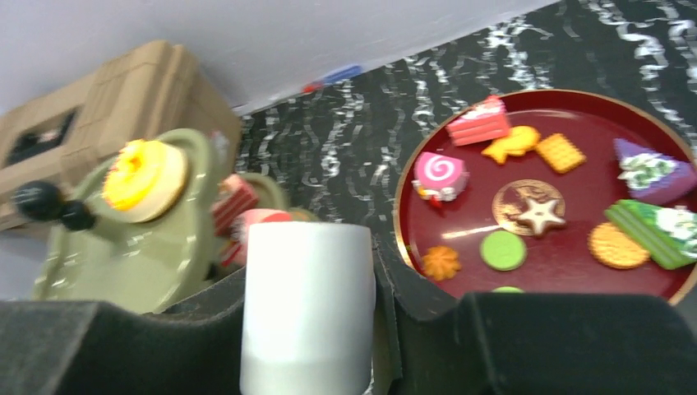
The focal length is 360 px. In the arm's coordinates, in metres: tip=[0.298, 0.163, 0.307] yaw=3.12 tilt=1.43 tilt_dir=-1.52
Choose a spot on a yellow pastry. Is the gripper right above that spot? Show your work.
Yellow pastry: pixel (146, 177)
Where the gripper would land: (459, 342)
Gap right in the image ≈ -0.165 m
Gap up in the image ≈ 0.091 m
Image right, in the arm's axes = (cos(yaw), sin(yaw)) = (cos(3.12), sin(3.12)) = (-1.000, 0.022)
Image up, in the arm's axes = (-sin(yaw), cos(yaw)) = (-0.022, -1.000)
Move = gap right · image right + gap up · image up = -0.165 · (-1.000, 0.022) + 0.091 · (-0.022, -1.000) = (0.163, -0.095) m
Goal = tip + move = (0.298, 0.163) + (0.163, -0.095) = (0.461, 0.068) m
Distance to move = √(0.163² + (-0.095)²) = 0.189 m
Lined up (within 0.02 m)? 0.189 ≥ 0.02, so no
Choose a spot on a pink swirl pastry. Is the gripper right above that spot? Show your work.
Pink swirl pastry: pixel (441, 174)
Where the gripper would land: (459, 342)
Gap right in the image ≈ 0.016 m (as if seen from straight overhead; perspective puts the point's pixel left of the landing spot)
Gap up in the image ≈ 0.184 m
Image right, in the arm's axes = (cos(yaw), sin(yaw)) = (cos(3.12), sin(3.12)) = (-1.000, 0.022)
Image up, in the arm's axes = (-sin(yaw), cos(yaw)) = (-0.022, -1.000)
Move = gap right · image right + gap up · image up = 0.016 · (-1.000, 0.022) + 0.184 · (-0.022, -1.000) = (-0.020, -0.184) m
Goal = tip + move = (0.298, 0.163) + (-0.020, -0.184) = (0.278, -0.021) m
Distance to move = √((-0.020)² + (-0.184)²) = 0.185 m
Lined up (within 0.02 m)? 0.185 ≥ 0.02, so no
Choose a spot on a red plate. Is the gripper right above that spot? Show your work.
Red plate: pixel (593, 118)
Where the gripper would land: (459, 342)
Gap right in the image ≈ 0.198 m
Gap up in the image ≈ 0.233 m
Image right, in the arm's axes = (cos(yaw), sin(yaw)) = (cos(3.12), sin(3.12)) = (-1.000, 0.022)
Image up, in the arm's axes = (-sin(yaw), cos(yaw)) = (-0.022, -1.000)
Move = gap right · image right + gap up · image up = 0.198 · (-1.000, 0.022) + 0.233 · (-0.022, -1.000) = (-0.203, -0.229) m
Goal = tip + move = (0.298, 0.163) + (-0.203, -0.229) = (0.095, -0.066) m
Distance to move = √((-0.203)² + (-0.229)²) = 0.306 m
Lined up (within 0.02 m)? 0.306 ≥ 0.02, so no
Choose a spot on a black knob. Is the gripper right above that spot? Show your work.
Black knob: pixel (37, 197)
Where the gripper would land: (459, 342)
Gap right in the image ≈ -0.201 m
Gap up in the image ≈ 0.060 m
Image right, in the arm's axes = (cos(yaw), sin(yaw)) = (cos(3.12), sin(3.12)) = (-1.000, 0.022)
Image up, in the arm's axes = (-sin(yaw), cos(yaw)) = (-0.022, -1.000)
Move = gap right · image right + gap up · image up = -0.201 · (-1.000, 0.022) + 0.060 · (-0.022, -1.000) = (0.200, -0.064) m
Goal = tip + move = (0.298, 0.163) + (0.200, -0.064) = (0.498, 0.099) m
Distance to move = √(0.200² + (-0.064)²) = 0.210 m
Lined up (within 0.02 m)? 0.210 ≥ 0.02, so no
